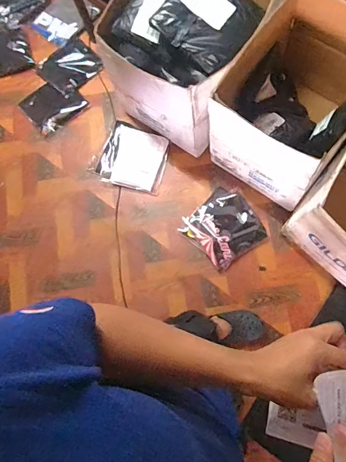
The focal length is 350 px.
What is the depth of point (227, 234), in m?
1.40
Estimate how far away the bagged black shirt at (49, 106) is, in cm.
158.8
